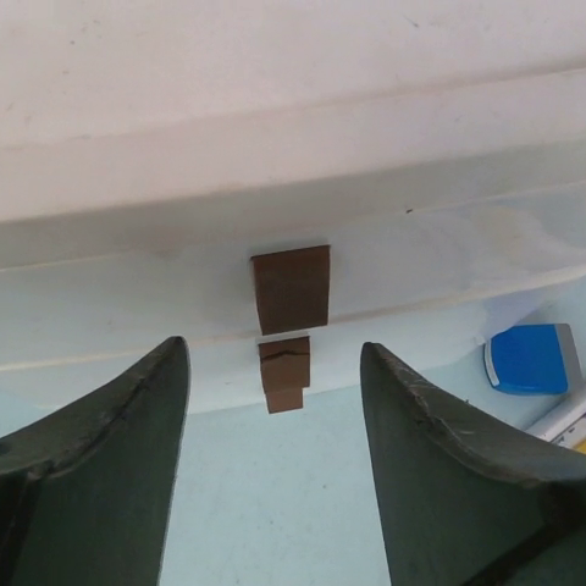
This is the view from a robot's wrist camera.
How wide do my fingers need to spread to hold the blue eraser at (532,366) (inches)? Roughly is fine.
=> roughly 2 in
